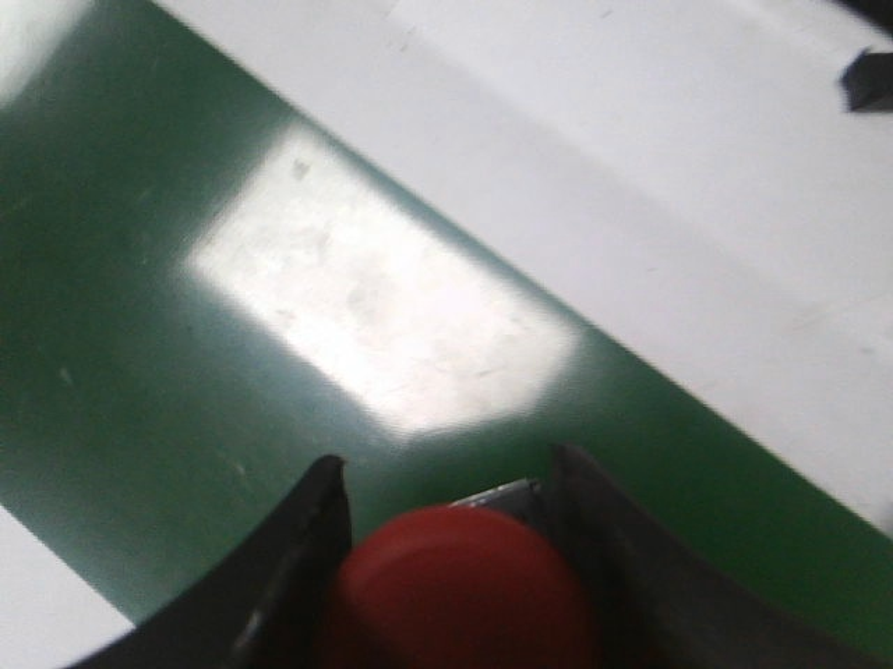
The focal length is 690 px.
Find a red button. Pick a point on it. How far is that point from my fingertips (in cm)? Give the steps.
Where the fingertips would meet: pixel (459, 506), depth ≈ 11.7 cm
Red button: pixel (468, 587), depth ≈ 8.7 cm
Ahead = object depth − fingertip depth = 8.7 − 11.7 = -3.0 cm
Right of the fingertips ≈ 0.0 cm
Down from the fingertips ≈ 0.2 cm
Total distance = √(ahead² + right² + down²) = √((-3.0)² + 0.0² + 0.2²) = 3.0 cm
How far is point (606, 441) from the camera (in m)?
0.199
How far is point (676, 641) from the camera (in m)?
0.063
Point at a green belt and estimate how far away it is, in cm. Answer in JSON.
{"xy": [169, 420], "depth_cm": 20.5}
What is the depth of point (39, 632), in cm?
26.4
